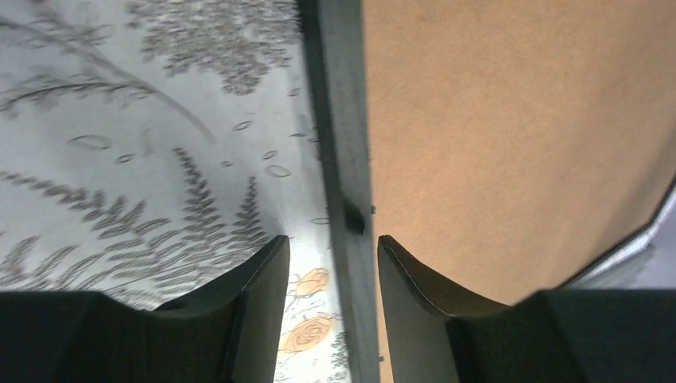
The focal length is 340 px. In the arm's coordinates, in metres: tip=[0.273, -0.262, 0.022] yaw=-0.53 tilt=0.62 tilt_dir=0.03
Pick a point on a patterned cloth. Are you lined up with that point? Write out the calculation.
Patterned cloth: at (160, 169)
Where the gripper would land, going straight down: (321, 223)
Error right in the picture ≈ -0.058 m
Error up in the picture ≈ 0.043 m
Picture right, in the arm's axes = (cos(yaw), sin(yaw)) = (cos(-0.53), sin(-0.53)) = (0.863, -0.506)
Picture up, in the arm's axes = (-sin(yaw), cos(yaw)) = (0.506, 0.863)
Move = error right × picture right + error up × picture up = -0.058 × (0.863, -0.506) + 0.043 × (0.506, 0.863) = (-0.028, 0.066) m
Target = tip + move = (0.273, -0.262) + (-0.028, 0.066) = (0.245, -0.196) m
Distance to move = √((-0.028)² + 0.066²) = 0.072 m
Lined up (within 0.02 m)? 0.072 ≥ 0.02, so no
